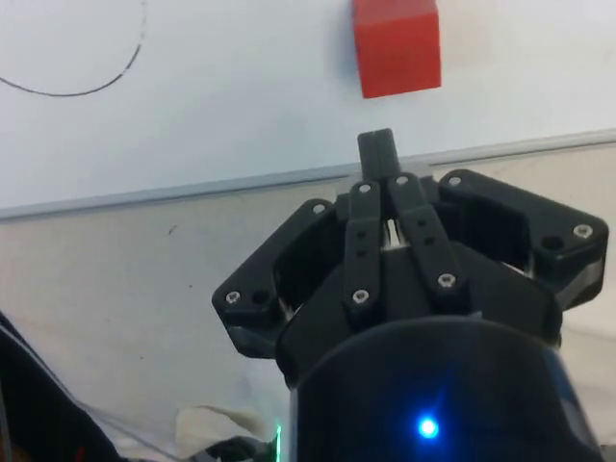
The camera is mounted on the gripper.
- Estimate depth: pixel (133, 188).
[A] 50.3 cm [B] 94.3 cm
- [A] 50.3 cm
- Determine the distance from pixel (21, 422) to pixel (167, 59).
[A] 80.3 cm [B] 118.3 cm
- [A] 80.3 cm
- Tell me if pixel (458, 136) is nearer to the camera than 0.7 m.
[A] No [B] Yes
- [B] Yes
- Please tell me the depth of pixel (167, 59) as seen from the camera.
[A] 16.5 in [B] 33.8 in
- [A] 16.5 in
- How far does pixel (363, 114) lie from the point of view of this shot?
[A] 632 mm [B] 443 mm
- [B] 443 mm
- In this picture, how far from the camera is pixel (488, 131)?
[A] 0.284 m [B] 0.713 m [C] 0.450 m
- [C] 0.450 m
